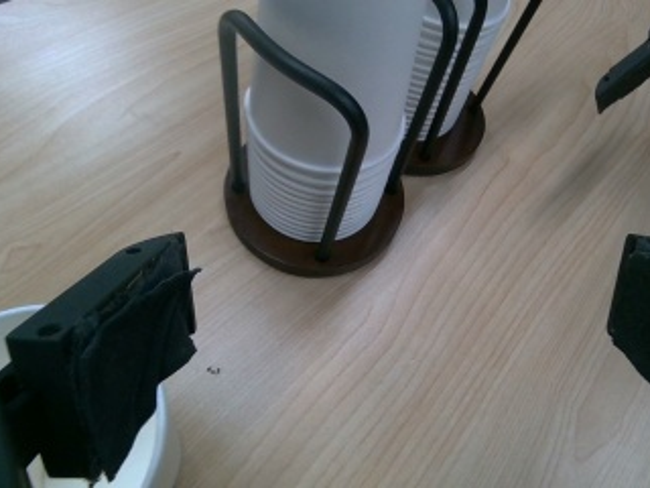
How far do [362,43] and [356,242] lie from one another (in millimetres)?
121

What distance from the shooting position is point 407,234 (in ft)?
0.884

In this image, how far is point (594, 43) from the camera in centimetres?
39.3

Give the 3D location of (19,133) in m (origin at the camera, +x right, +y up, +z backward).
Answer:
(-0.184, 0.067, -0.278)

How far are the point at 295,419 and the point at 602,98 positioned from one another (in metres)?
0.253

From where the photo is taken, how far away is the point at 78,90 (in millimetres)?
299

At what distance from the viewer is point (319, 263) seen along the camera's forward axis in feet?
0.788

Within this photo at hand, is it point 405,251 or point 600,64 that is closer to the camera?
point 405,251

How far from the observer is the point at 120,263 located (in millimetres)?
79

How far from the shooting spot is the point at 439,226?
0.275 metres

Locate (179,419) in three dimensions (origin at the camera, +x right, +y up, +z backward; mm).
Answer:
(-66, -81, -206)

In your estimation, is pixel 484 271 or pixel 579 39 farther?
pixel 579 39

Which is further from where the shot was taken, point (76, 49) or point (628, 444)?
point (76, 49)

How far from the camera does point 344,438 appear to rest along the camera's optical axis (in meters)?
0.209

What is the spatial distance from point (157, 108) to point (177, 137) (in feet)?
0.095

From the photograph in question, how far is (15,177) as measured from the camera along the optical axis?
26.2 cm

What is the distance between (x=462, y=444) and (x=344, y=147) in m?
0.154
